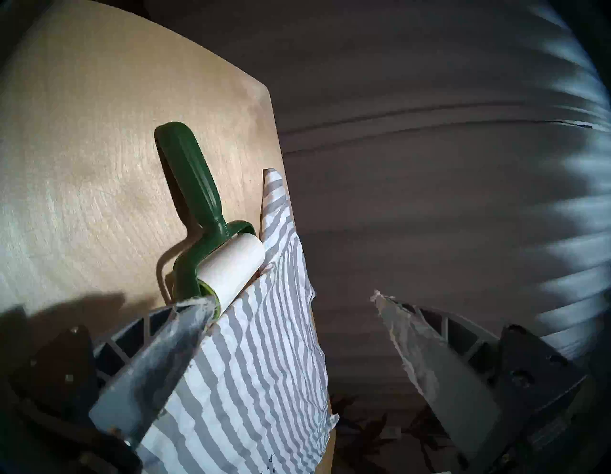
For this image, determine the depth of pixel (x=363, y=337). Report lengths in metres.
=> Approximately 1.336 metres.
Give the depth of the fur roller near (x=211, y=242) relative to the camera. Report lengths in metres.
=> Approximately 0.189 metres.
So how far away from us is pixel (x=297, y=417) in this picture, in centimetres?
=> Approximately 42.3 centimetres.
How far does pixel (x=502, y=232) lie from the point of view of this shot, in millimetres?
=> Approximately 998 millimetres.
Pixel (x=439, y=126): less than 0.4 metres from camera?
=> Nope.
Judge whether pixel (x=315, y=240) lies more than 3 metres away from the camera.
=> Nope.
